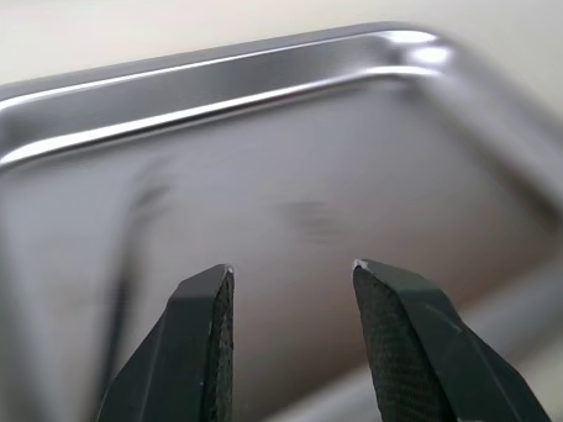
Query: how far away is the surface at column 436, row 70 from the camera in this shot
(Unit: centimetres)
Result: 34
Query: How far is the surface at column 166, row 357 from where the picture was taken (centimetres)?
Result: 7
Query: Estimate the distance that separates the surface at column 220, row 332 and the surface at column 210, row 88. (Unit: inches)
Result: 10
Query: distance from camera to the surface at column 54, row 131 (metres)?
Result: 0.25
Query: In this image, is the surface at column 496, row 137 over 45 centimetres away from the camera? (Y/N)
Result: N
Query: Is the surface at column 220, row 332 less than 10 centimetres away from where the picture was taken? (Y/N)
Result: Y
